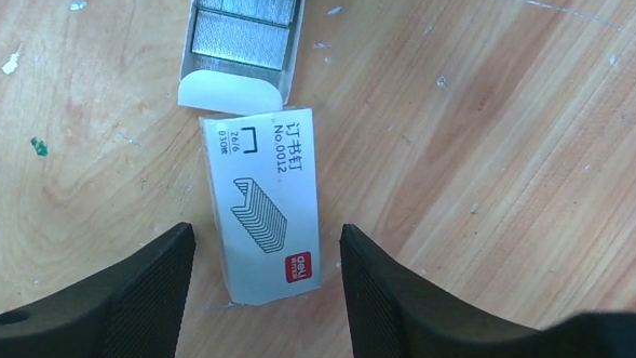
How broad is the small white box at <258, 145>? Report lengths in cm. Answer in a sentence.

A gripper closing on the small white box at <258, 145> needs an opening of about 2.9 cm.

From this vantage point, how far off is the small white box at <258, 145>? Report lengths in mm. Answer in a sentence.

Relative to the camera, the small white box at <258, 145> sits at a depth of 126 mm.

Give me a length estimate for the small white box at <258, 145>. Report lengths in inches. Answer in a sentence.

End to end, the small white box at <258, 145> spans about 2.1 in.

